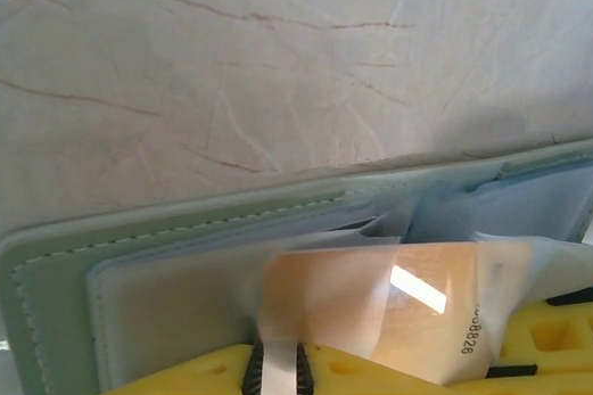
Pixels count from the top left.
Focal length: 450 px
Break down the path from the hand to the tan-orange card at 349,288 into its three gripper-frame parts. In cm, please. Use signs: + is right and up and forward.
Answer:
(+1.4, +1.8, +0.4)
